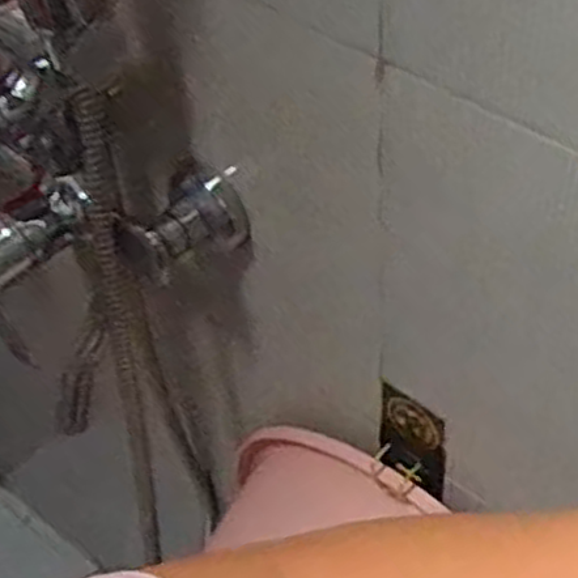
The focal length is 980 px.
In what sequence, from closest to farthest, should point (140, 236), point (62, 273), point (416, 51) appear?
point (416, 51) → point (140, 236) → point (62, 273)

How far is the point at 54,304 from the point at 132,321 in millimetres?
57

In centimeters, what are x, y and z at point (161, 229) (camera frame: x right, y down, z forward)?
(-7.8, -3.6, 62.3)

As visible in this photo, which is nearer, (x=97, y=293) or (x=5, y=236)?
(x=5, y=236)

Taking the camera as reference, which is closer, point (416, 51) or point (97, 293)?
point (416, 51)

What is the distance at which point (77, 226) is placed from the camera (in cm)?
64.0

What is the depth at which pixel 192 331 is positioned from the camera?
73.5cm

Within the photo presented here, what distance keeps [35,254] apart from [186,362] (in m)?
0.159

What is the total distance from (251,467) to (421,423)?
0.635 feet

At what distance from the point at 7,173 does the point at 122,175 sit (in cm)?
7.6

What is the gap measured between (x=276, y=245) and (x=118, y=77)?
15.9 cm

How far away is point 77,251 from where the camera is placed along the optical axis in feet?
2.168

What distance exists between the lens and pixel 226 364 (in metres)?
0.757

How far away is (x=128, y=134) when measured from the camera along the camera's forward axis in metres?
0.627

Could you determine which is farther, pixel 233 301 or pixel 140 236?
pixel 233 301

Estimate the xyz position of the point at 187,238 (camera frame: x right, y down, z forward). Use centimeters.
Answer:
(-6.4, -3.2, 64.3)

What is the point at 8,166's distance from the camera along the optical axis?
61.8 cm

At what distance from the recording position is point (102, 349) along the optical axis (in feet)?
2.443

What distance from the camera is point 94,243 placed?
655 mm

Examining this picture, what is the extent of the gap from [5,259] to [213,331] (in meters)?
0.162

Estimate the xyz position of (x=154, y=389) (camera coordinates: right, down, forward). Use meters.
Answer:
(-0.105, 0.079, 0.785)

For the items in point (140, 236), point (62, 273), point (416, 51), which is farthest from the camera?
point (62, 273)

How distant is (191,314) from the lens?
28.46 inches
